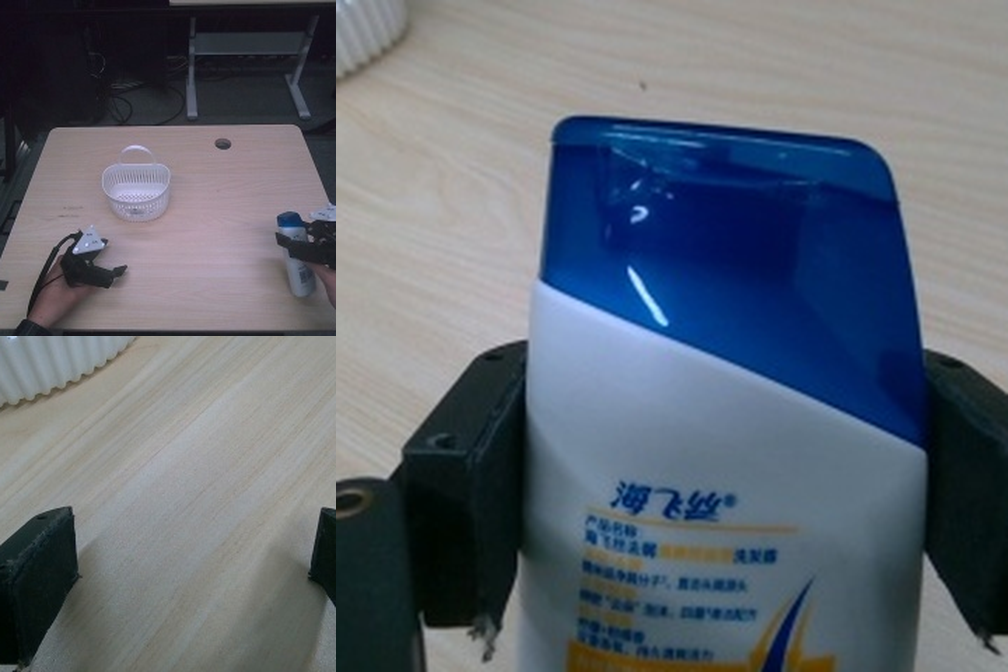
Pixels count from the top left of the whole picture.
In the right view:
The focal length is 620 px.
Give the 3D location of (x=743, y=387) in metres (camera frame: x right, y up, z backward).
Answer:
(0.008, -0.006, -0.073)

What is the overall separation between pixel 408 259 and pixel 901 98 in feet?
0.726

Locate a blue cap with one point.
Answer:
[740, 299]

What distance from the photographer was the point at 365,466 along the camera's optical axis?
0.636 feet

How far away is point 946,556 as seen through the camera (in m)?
0.082

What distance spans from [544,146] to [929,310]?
0.172 metres

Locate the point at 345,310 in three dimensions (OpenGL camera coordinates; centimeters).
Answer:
(-12.3, 1.0, -22.7)

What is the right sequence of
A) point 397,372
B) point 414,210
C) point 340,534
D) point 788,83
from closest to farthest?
point 340,534 → point 397,372 → point 414,210 → point 788,83

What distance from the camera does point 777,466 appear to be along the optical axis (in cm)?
7.3

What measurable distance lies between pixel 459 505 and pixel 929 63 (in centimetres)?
29.8

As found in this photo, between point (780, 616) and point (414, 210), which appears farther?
point (414, 210)

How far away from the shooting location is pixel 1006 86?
0.275m

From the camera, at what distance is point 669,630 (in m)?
0.073

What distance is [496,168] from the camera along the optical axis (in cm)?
26.4

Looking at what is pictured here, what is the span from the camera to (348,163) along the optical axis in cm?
27.0

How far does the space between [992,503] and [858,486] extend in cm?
1.5

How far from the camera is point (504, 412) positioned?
0.078 meters

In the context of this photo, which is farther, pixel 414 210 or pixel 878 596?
pixel 414 210
